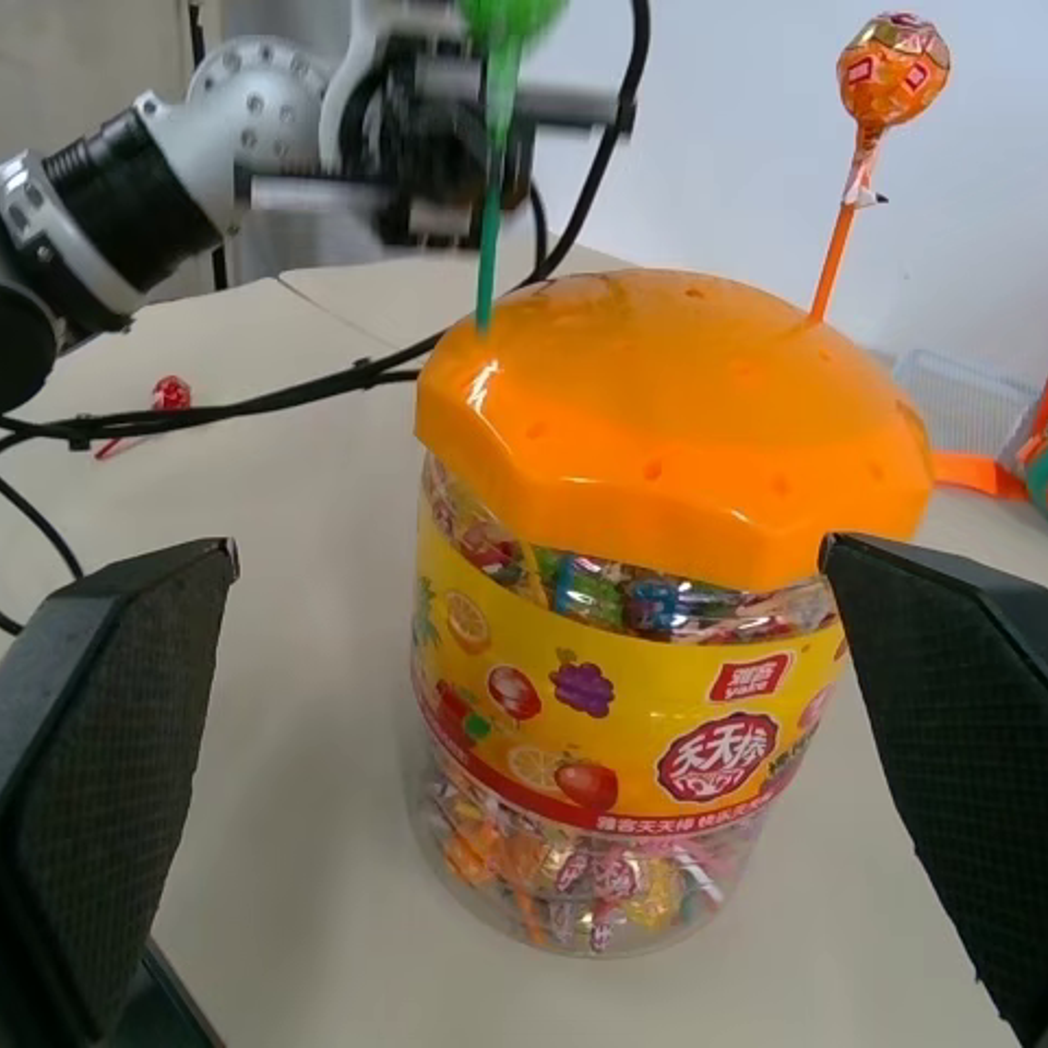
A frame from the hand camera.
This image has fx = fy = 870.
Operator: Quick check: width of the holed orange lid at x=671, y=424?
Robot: Approx. 13.3 centimeters
